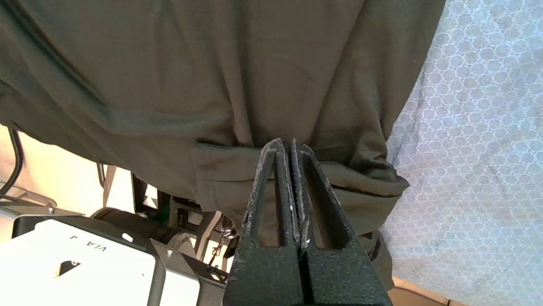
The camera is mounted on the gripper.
How far from the camera would you say the spot at pixel (445, 97) is?
(A) 192 mm (B) 67 mm (C) 113 mm
A
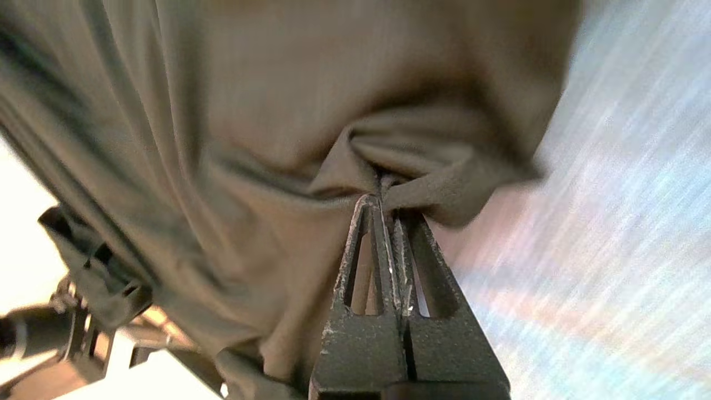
How far from the camera would you say the spot at pixel (86, 325) is?
(A) 1019 mm (B) 599 mm (C) 1734 mm
B
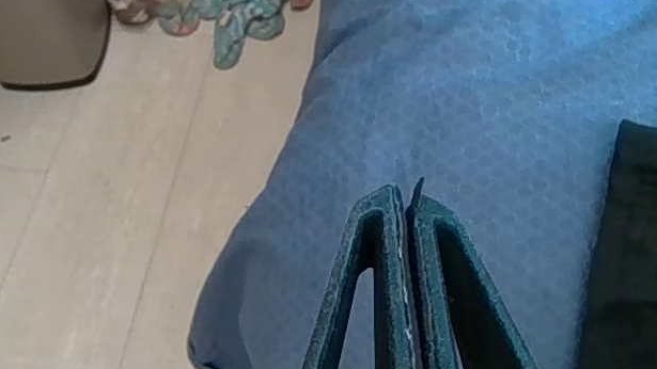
How far from the camera would you say the spot at pixel (636, 230) is?
(A) 303 mm (B) 91 mm (C) 50 mm (D) 166 mm
A
